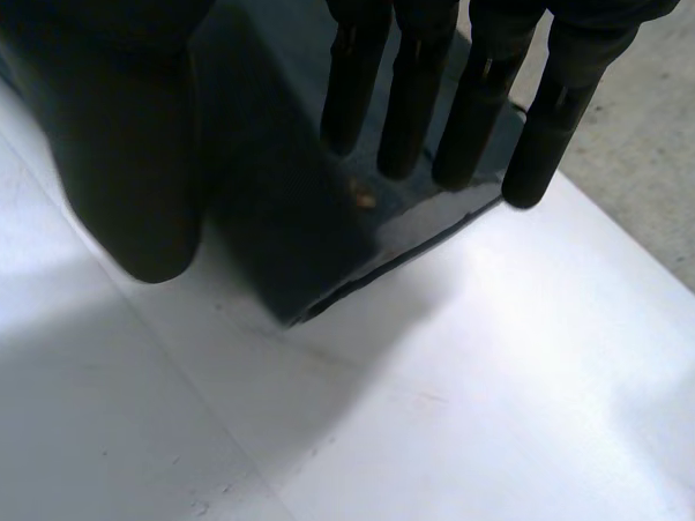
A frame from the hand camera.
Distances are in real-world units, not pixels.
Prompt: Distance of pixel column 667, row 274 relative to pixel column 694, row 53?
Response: 230 millimeters

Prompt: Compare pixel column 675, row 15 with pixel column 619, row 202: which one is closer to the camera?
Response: pixel column 675, row 15

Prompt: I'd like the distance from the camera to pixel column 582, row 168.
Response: 538 millimeters

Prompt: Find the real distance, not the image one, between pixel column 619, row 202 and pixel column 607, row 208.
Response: 14 millimeters

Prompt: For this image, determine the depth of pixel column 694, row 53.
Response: 451 millimeters

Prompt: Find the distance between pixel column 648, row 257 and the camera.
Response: 510 millimeters

